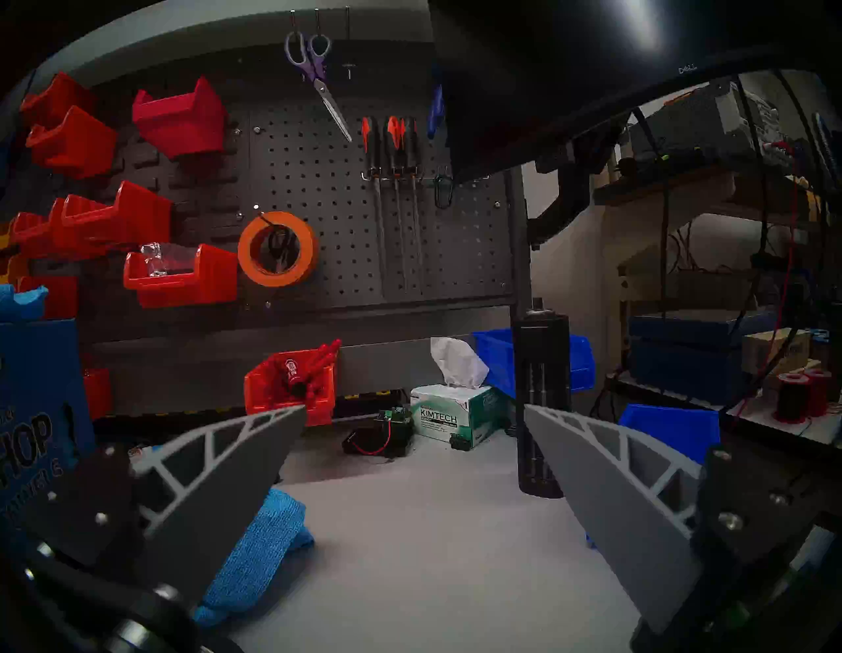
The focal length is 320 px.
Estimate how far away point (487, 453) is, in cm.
44.6
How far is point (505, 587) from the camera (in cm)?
22.2
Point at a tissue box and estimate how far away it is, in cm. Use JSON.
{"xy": [457, 416], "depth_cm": 47.6}
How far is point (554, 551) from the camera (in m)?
0.252
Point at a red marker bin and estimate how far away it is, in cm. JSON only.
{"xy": [179, 123], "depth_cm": 38.3}
